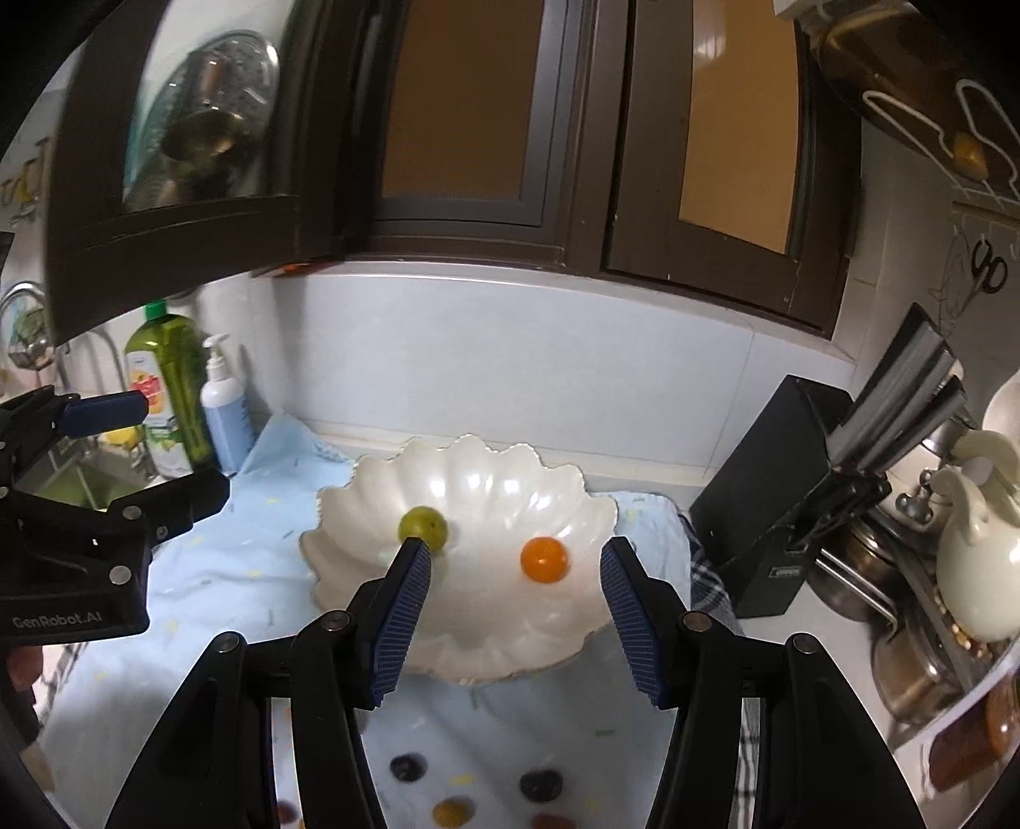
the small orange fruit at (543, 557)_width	4.3 cm
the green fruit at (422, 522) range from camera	34.5 cm
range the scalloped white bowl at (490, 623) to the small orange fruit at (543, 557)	7.6 cm
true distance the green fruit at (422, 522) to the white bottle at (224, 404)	29.2 cm
